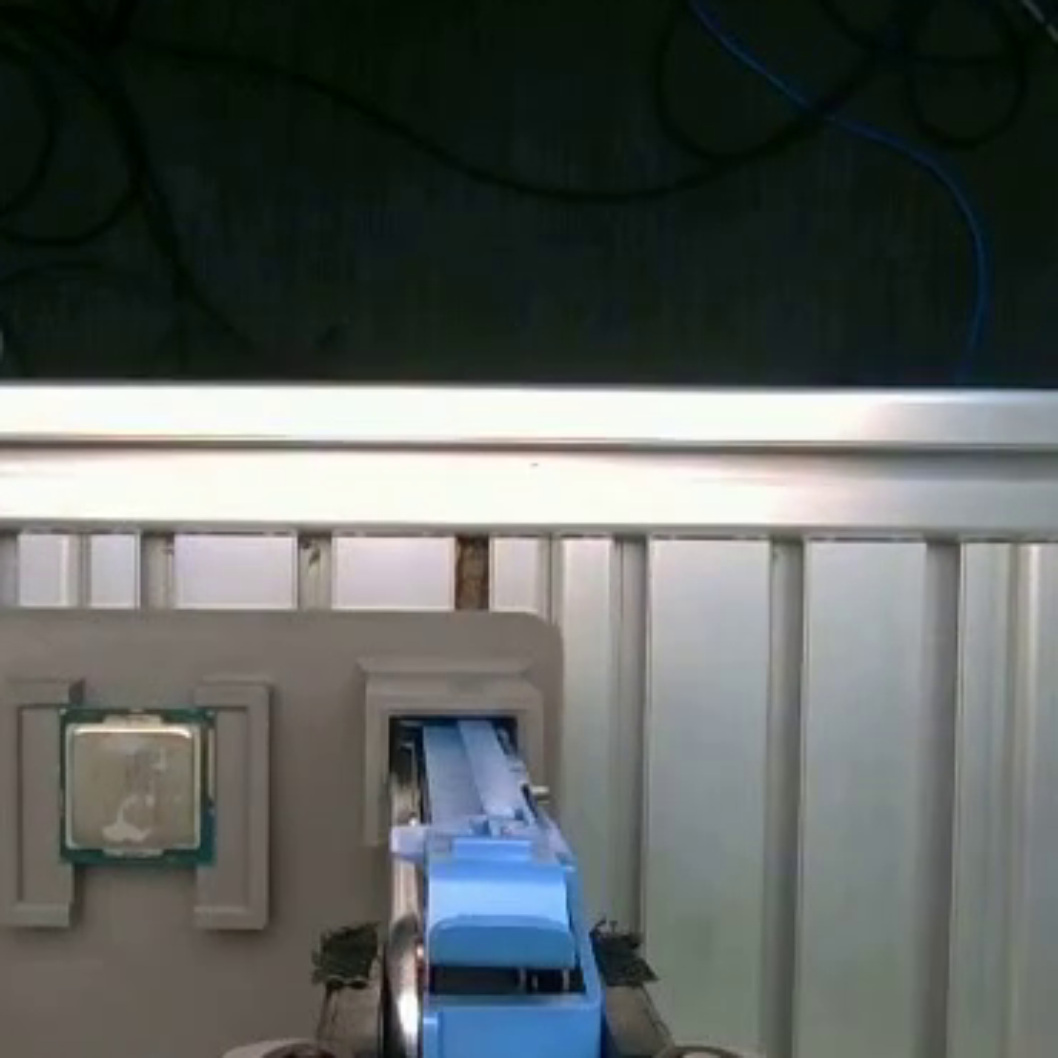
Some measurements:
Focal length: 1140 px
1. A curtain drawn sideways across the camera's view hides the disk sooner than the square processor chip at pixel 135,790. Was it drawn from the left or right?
right
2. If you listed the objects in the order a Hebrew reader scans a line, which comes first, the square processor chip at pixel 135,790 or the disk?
the disk
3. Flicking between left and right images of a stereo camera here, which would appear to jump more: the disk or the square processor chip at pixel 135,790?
the disk
